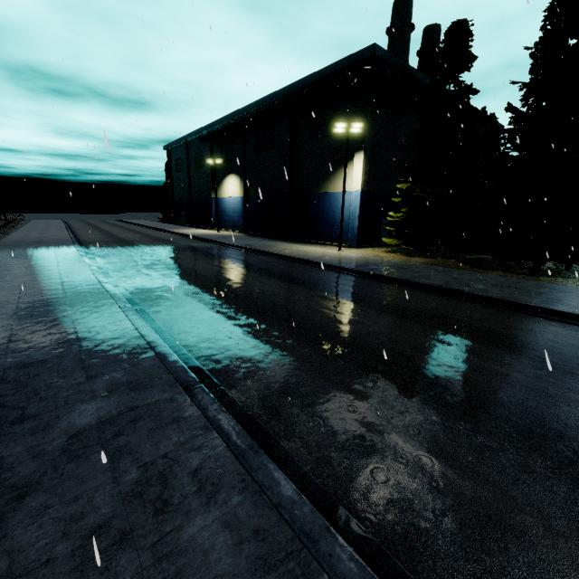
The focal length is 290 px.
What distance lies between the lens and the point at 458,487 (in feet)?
12.2

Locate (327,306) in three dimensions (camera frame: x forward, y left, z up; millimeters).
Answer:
(10750, -1428, -621)

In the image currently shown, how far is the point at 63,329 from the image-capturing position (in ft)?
24.8

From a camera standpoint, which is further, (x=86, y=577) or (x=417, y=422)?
(x=417, y=422)

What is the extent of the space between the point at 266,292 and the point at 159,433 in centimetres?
850

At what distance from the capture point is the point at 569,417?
505 centimetres

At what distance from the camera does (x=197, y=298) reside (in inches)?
444

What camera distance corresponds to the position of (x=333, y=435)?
452 cm

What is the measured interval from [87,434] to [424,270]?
1685cm

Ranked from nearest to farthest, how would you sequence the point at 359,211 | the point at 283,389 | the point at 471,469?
the point at 471,469 → the point at 283,389 → the point at 359,211

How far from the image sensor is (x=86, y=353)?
6.36 metres

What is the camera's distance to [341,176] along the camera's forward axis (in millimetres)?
27812

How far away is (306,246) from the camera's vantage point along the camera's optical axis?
87.8 feet

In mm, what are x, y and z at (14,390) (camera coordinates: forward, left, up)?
(5027, 4768, -1752)

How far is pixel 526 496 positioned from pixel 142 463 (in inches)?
189

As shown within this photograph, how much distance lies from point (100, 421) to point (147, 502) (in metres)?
1.79

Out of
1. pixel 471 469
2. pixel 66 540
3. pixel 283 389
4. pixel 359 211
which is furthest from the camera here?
pixel 359 211

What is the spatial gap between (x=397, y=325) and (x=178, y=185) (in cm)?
6157

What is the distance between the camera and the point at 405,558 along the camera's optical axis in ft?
9.61

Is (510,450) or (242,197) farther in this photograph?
(242,197)

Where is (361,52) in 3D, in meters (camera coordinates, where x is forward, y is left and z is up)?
(23.25, -5.78, 19.00)

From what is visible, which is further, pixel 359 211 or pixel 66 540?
pixel 359 211

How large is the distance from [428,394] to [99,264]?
18.5 meters
